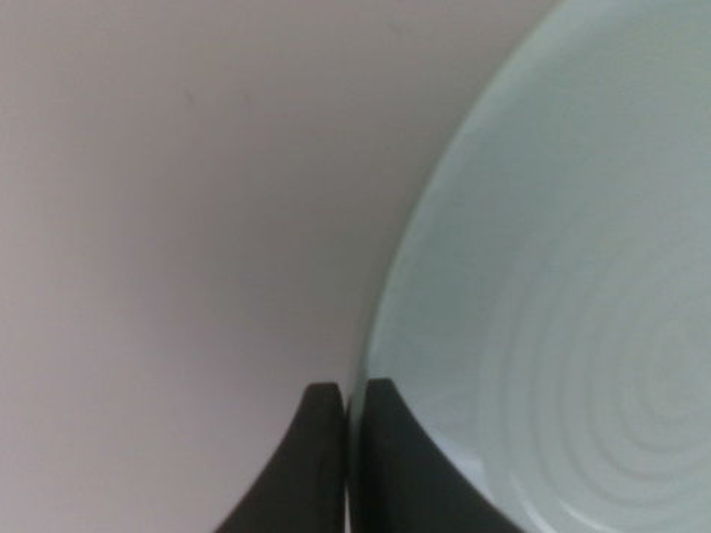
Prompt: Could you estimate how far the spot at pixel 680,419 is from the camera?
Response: The camera is 147 mm from the spot at pixel 680,419.

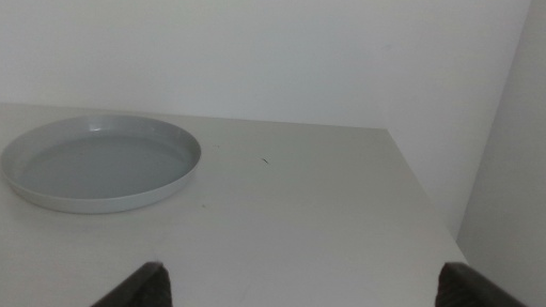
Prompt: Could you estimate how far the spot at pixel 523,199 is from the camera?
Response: The camera is 602 mm from the spot at pixel 523,199.

